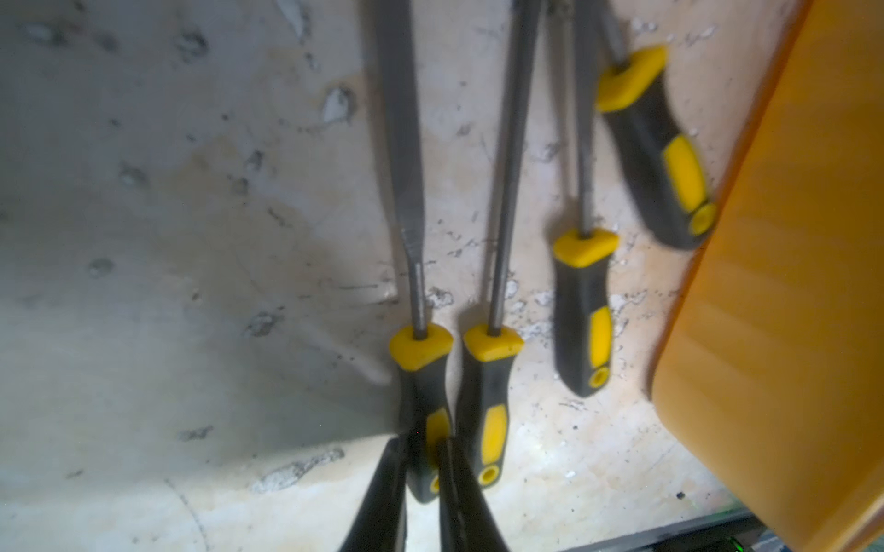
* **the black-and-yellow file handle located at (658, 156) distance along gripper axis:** 2.5 centimeters
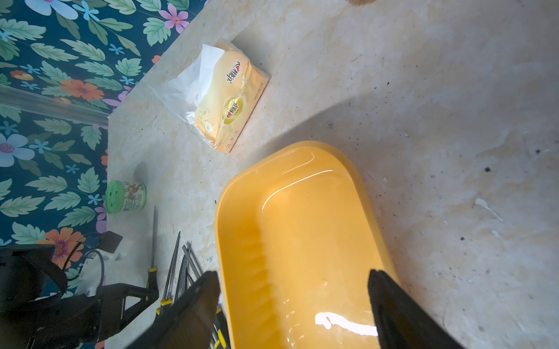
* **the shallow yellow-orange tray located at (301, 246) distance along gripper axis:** 10.4 centimeters
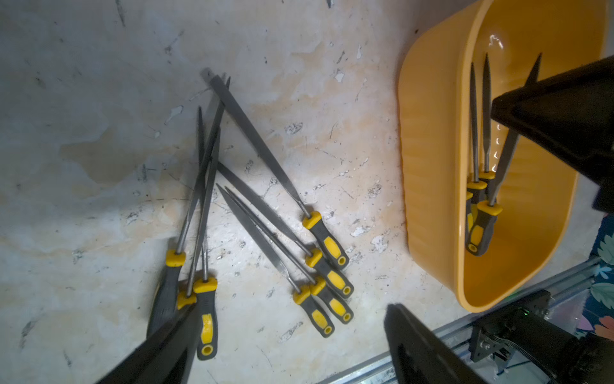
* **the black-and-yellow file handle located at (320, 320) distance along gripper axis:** 6.8 centimeters
